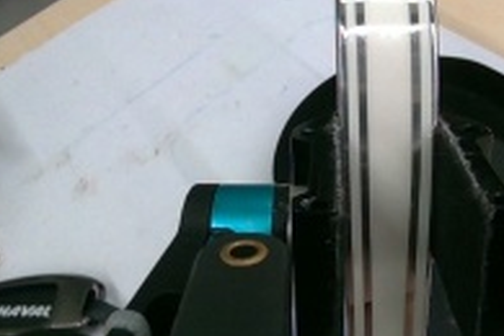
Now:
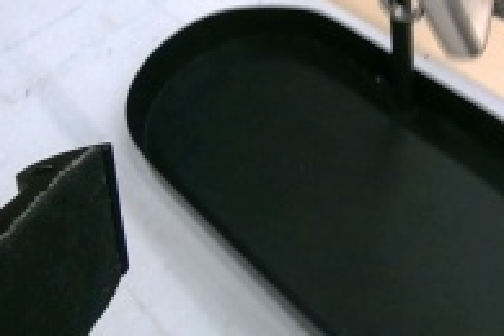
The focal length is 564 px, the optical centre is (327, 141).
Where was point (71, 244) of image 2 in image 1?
on the gripper
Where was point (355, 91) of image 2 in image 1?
out of view
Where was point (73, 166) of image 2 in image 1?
on the gripper
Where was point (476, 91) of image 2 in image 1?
out of view
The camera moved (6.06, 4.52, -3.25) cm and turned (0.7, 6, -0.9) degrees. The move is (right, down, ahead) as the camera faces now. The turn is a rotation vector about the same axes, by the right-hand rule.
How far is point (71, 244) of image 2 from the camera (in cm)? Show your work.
In image 1: it moves with the camera, so can't triangulate
Estimated depth ≈ 7.8 cm
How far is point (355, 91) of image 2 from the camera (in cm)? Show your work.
In image 1: out of view, so can't triangulate
Estimated depth ≈ 37.4 cm
